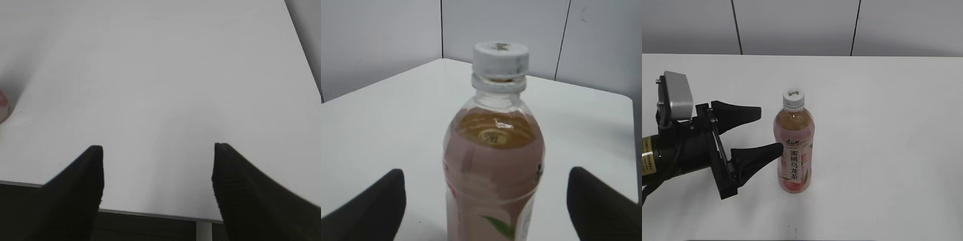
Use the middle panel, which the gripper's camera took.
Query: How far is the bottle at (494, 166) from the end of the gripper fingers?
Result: The bottle at (494, 166) is 1.0 cm away.
